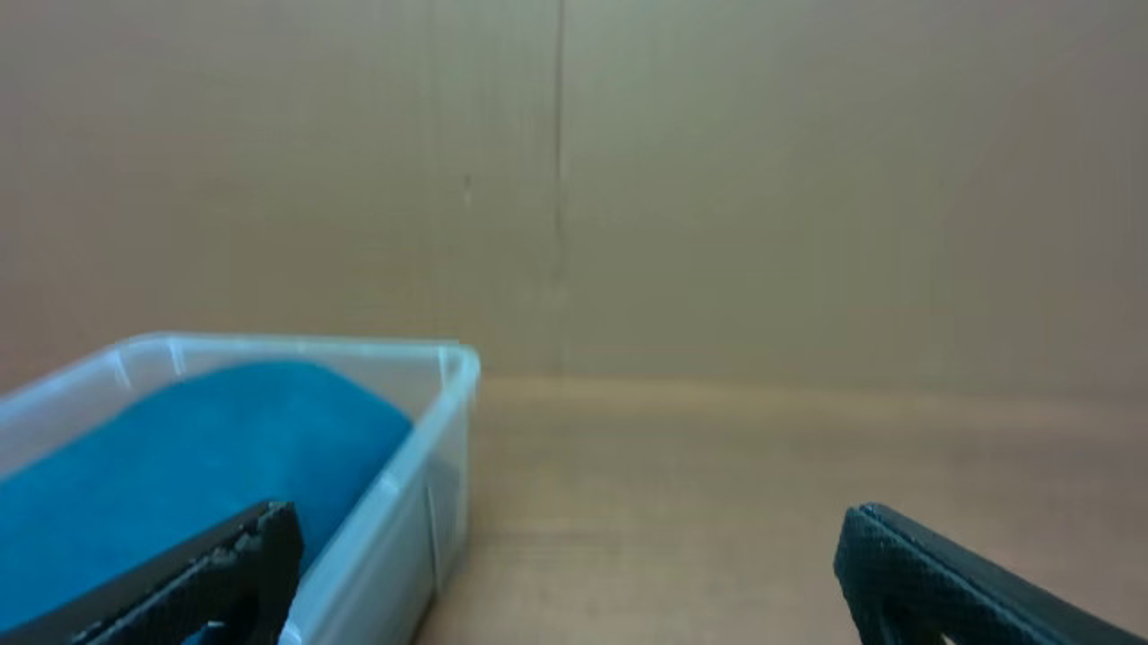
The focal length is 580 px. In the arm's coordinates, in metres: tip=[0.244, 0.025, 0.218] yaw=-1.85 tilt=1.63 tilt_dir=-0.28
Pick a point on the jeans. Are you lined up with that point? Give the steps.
Jeans: pixel (180, 455)
Going straight down, the gripper lands: below the image
Error right in the image ≈ -0.199 m
Error up in the image ≈ 0.169 m
Image right, in the arm's axes = (cos(yaw), sin(yaw)) = (cos(-1.85), sin(-1.85)) = (-0.276, -0.961)
Image up, in the arm's axes = (-sin(yaw), cos(yaw)) = (0.961, -0.276)
Move = error right · image right + error up · image up = -0.199 · (-0.276, -0.961) + 0.169 · (0.961, -0.276) = (0.217, 0.145) m
Target = tip + move = (0.244, 0.025) + (0.217, 0.145) = (0.461, 0.170) m
Length of the move = √(0.217² + 0.145²) = 0.261 m
Lined up (within 0.02 m)? 0.261 ≥ 0.02, so no
